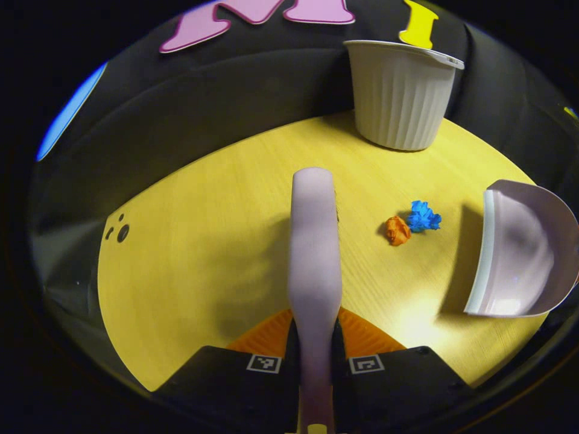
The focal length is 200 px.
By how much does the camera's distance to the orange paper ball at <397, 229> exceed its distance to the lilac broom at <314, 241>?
77 millimetres.
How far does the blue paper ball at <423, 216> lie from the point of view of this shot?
192 millimetres.
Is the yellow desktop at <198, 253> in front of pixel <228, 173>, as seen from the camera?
Yes.
